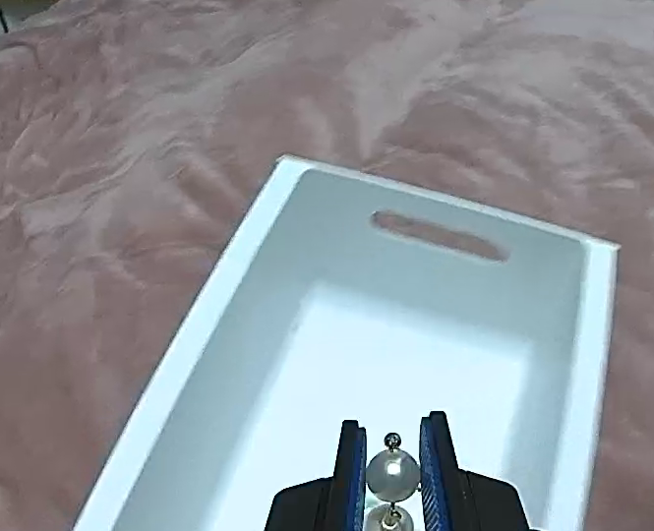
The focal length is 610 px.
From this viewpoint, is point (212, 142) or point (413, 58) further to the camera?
point (413, 58)

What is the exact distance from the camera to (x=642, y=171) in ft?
1.520

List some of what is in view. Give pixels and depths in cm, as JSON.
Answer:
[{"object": "pearl earring", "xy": [388, 475], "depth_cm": 11.8}, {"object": "pink bed cover", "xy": [3, 296], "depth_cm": 43.3}, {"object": "white bin", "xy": [583, 355], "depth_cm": 24.8}]

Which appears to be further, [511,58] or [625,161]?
[511,58]

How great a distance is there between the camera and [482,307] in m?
0.357

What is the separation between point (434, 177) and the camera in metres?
0.458

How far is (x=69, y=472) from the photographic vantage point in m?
0.312

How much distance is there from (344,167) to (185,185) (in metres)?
0.127

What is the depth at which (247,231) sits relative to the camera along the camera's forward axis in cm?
29.9

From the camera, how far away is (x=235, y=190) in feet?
1.476

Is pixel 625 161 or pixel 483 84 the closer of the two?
pixel 625 161

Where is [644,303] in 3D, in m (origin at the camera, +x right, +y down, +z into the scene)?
(0.217, 0.025, 0.373)

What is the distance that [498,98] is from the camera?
531mm

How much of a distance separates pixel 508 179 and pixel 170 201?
0.859 feet

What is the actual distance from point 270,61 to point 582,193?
0.316 metres

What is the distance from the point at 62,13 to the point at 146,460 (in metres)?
0.972

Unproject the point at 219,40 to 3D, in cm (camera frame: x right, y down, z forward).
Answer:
(-14.0, -28.5, 72.4)

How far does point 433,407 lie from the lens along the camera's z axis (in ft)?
1.120
